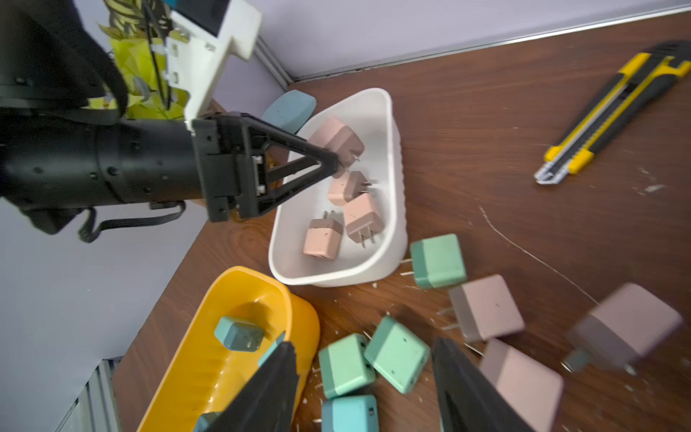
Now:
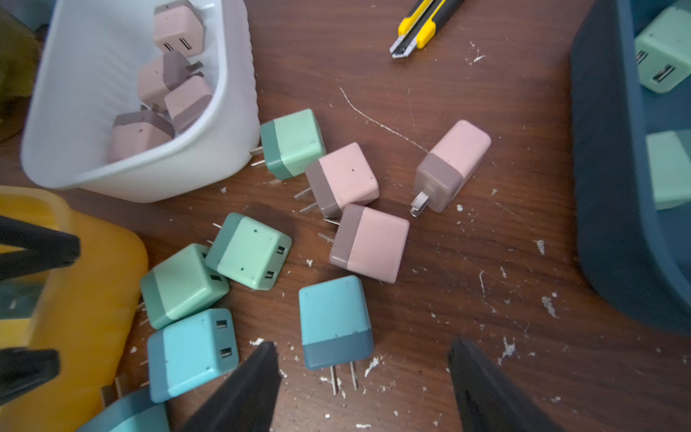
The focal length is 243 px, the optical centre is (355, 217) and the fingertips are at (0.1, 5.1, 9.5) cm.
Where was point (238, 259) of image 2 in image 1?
[390, 361]
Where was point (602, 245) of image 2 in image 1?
out of view
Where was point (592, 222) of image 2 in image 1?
out of view
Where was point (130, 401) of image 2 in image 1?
out of view
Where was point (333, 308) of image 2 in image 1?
out of view
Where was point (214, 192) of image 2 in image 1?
[368, 286]
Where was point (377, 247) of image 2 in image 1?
[525, 397]
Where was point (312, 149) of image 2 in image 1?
[456, 274]
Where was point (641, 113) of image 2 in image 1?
out of view
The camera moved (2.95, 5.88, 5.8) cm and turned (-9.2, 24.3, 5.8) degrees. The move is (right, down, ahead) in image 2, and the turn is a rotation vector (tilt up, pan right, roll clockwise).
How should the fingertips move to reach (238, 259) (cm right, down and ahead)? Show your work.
Same point in image 1: (390, 361)
Lens distortion: small
Corrected for the turn = (390, 361) rotated by (9.2, -24.3, -5.8) degrees = (298, 315)
Shift in x = 298 - 238 = 60 px
Pixels from centre = 298 - 355 = -57 px
Depth = (focal length × move right - pixels from centre × move ahead) / shift = (243 × 2.95 - (-57) × 5.8) / 60 = (716.85 - (-330.6)) / 60 = 1047.45 / 60 = 17.5 cm
Right of the camera = (x - centre x) × depth / focal length = (238 - 355) × 17.5 / 243 = -8.4 cm
Down from the camera = (y - centre y) × depth / focal length = (259 - 217) × 17.5 / 243 = 3.0 cm
Offset = (right, down, depth) - fingertips = (-8.4, 3.0, 17.5) - (0.1, 5.1, 9.5) = (-8.5, -2.1, 8.0) cm
Is that point where the fingertips would close? no
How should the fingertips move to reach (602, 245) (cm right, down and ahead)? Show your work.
Same point in image 1: out of view, so can't triangulate
Estimated depth ≈ 13.7 cm
Right of the camera = (x - centre x) × depth / focal length = (602 - 355) × 13.7 / 243 = 13.9 cm
Down from the camera = (y - centre y) × depth / focal length = (245 - 217) × 13.7 / 243 = 1.6 cm
Offset = (right, down, depth) - fingertips = (13.9, 1.6, 13.7) - (0.1, 5.1, 9.5) = (13.8, -3.5, 4.2) cm
Is that point where the fingertips would close? no
